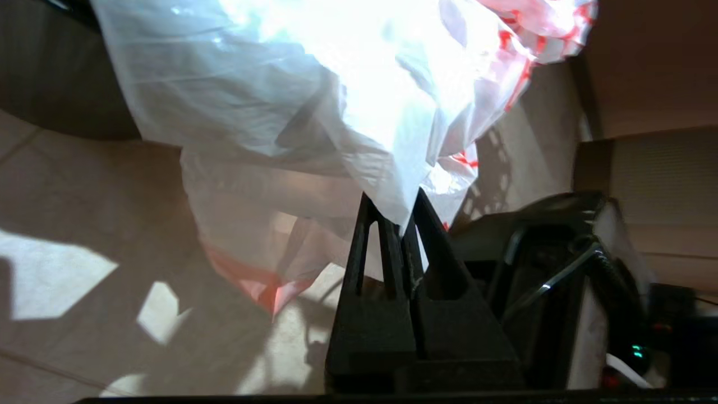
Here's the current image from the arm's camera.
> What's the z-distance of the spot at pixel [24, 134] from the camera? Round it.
about 25 centimeters
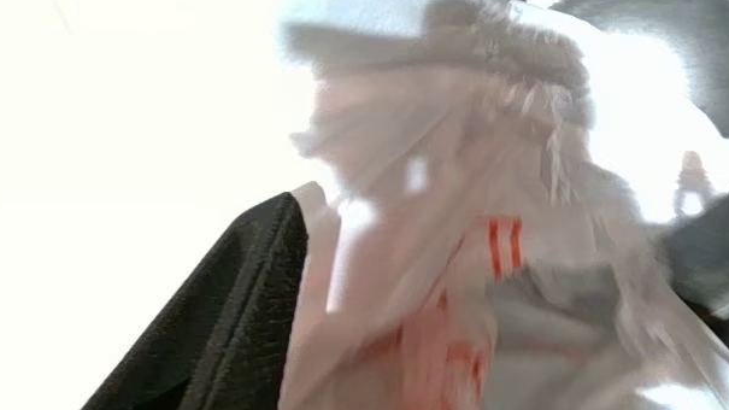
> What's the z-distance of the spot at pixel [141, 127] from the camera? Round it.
about 45 centimeters
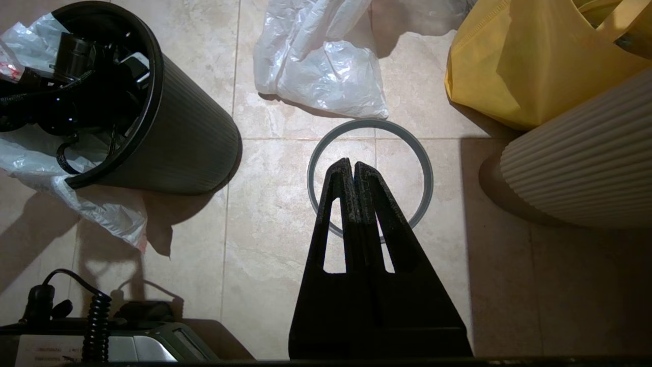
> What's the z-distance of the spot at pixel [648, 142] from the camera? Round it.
about 33 centimeters
